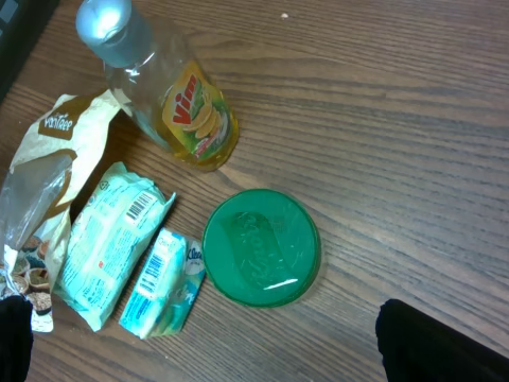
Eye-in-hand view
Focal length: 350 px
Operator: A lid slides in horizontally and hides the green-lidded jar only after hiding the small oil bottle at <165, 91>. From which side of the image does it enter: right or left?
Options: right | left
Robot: left
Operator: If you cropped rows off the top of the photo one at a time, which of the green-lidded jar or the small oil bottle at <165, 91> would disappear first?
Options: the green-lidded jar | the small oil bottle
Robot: the small oil bottle
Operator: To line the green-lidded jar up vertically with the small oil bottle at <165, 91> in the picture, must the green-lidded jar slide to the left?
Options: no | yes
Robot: yes
